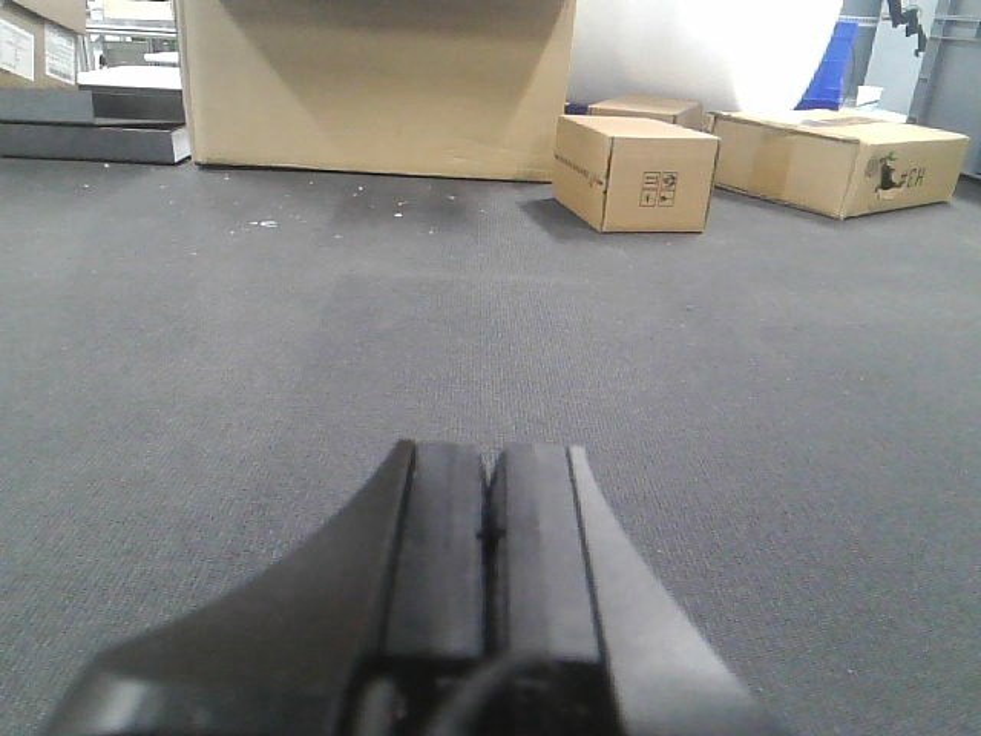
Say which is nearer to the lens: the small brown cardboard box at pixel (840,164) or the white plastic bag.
The small brown cardboard box

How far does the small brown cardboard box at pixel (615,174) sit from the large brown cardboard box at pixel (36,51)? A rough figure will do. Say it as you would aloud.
Sixty-nine centimetres

